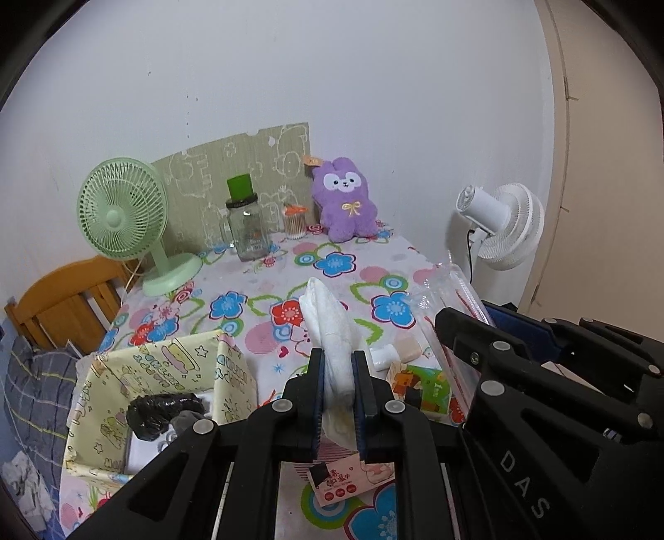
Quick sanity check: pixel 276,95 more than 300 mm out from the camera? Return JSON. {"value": true}
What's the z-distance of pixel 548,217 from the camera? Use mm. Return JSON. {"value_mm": 829}
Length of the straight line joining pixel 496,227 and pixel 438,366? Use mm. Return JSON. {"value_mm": 557}
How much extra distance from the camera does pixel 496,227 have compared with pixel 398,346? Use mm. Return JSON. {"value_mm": 323}
